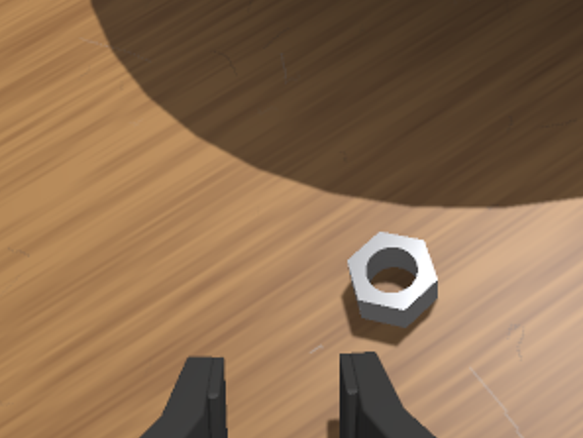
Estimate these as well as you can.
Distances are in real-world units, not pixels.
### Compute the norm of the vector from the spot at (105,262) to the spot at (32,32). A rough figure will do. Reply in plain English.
The distance of the spot at (105,262) from the spot at (32,32) is about 3 inches.

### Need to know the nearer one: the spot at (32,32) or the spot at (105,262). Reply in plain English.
Measured from the camera, the closer of the spot at (32,32) and the spot at (105,262) is the spot at (105,262).

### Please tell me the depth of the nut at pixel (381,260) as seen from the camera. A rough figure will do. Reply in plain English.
The distance from the camera to the nut at pixel (381,260) is 8 inches.

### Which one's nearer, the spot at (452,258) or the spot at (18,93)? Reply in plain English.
Between the spot at (452,258) and the spot at (18,93), the one that comes first in depth is the spot at (452,258).

